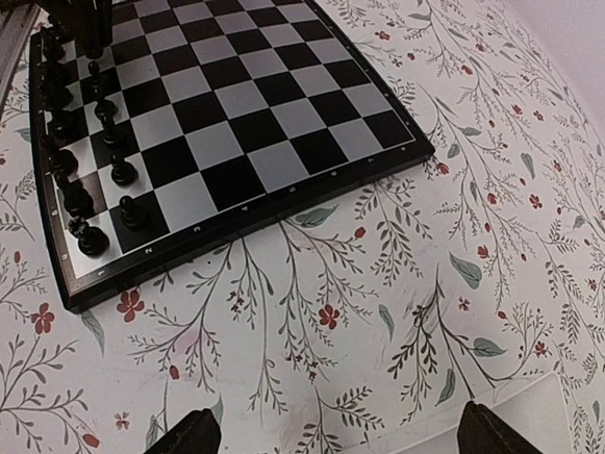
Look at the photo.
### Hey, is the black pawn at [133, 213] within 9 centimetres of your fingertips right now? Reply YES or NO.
NO.

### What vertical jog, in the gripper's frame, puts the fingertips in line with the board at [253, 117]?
In the tool frame, the vertical correction needed to align with the board at [253, 117] is 7.0 centimetres up.

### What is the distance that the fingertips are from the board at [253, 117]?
The gap is 20.8 centimetres.

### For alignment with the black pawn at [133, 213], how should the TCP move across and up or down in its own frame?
It's 11.4 centimetres left and 2.7 centimetres up in the gripper's frame.

